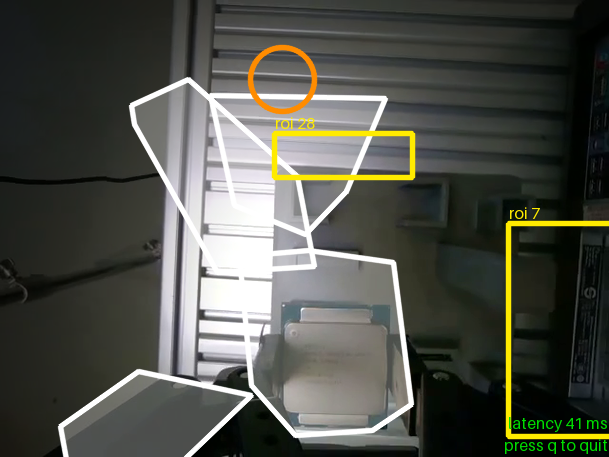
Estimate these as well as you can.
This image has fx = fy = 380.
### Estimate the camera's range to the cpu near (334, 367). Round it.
approx. 16 centimetres

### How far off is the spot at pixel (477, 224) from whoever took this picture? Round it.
approx. 33 centimetres

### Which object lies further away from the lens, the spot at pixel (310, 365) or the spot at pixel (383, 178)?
the spot at pixel (383, 178)

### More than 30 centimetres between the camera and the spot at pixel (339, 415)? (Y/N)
N

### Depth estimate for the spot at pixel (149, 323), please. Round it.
approx. 121 centimetres

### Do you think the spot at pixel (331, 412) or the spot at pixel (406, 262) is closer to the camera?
the spot at pixel (331, 412)

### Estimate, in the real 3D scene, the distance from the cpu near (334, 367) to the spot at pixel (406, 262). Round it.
approx. 20 centimetres

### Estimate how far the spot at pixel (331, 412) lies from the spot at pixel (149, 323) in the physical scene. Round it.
approx. 119 centimetres

